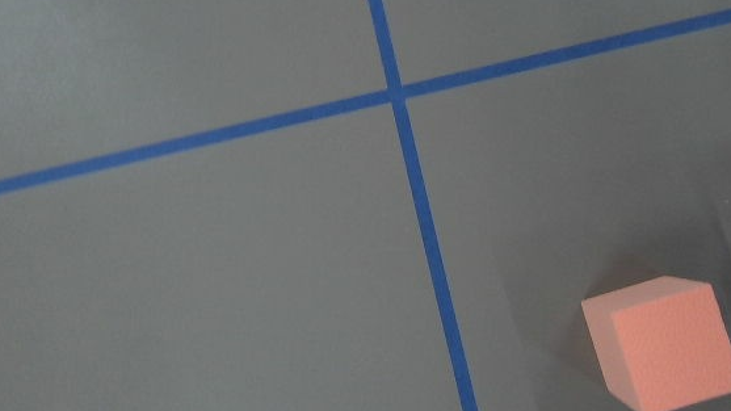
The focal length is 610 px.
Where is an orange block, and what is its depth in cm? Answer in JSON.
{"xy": [659, 335], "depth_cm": 34.3}
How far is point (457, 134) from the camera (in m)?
0.425
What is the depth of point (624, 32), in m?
0.430
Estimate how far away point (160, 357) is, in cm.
41.5
